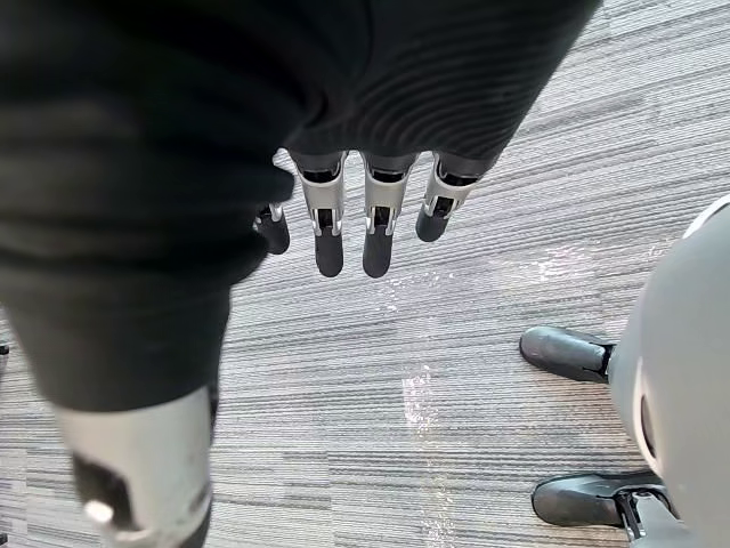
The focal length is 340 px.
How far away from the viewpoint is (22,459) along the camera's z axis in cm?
97.6

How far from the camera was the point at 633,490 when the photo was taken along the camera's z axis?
0.45 meters

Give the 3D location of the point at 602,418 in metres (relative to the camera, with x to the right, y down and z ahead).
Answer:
(0.349, 0.187, 0.482)

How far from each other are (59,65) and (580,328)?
59.6cm

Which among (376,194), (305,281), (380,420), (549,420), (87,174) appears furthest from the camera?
(305,281)

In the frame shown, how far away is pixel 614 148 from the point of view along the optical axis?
51.2cm

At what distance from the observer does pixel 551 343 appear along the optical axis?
1.614 ft

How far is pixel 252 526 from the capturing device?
2.221 feet

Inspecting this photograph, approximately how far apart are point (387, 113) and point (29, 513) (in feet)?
4.69

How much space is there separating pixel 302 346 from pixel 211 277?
639mm

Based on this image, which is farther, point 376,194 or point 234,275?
point 376,194

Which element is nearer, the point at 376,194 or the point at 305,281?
the point at 376,194

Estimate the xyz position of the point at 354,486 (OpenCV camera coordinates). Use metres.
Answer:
(0.001, 0.354, 0.606)

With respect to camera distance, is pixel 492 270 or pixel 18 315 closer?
pixel 18 315

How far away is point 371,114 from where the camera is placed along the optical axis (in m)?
0.07

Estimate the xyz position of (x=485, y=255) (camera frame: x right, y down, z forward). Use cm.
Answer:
(21.2, -4.8, 55.9)

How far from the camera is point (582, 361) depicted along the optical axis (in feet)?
1.53

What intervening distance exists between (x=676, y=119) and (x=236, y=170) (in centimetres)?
68.6

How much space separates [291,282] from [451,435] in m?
0.40

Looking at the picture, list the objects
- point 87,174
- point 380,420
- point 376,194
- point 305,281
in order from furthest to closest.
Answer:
point 305,281
point 380,420
point 376,194
point 87,174

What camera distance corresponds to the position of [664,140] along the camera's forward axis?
49.0cm

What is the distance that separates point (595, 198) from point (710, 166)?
144 mm

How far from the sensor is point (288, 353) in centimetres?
68.5
